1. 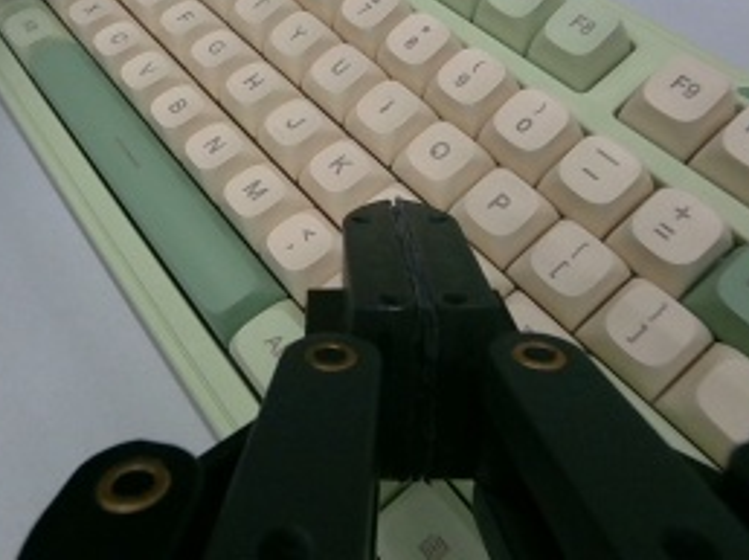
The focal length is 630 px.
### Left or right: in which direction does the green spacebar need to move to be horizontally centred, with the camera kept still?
Right

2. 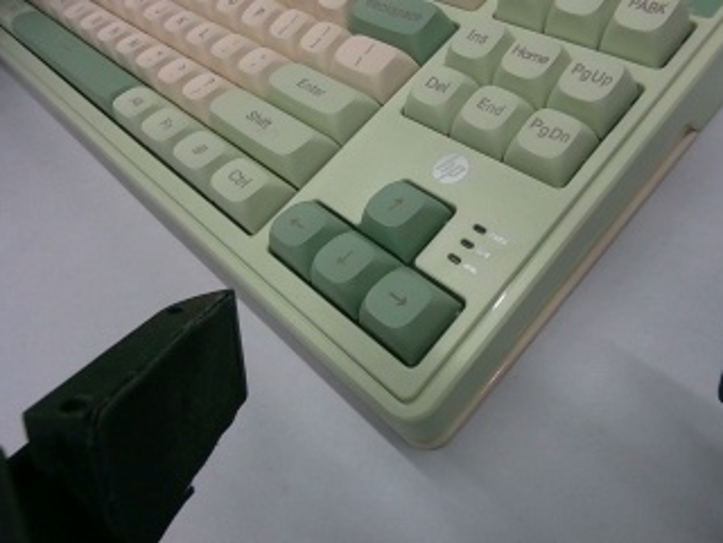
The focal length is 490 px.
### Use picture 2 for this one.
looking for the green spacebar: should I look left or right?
Left

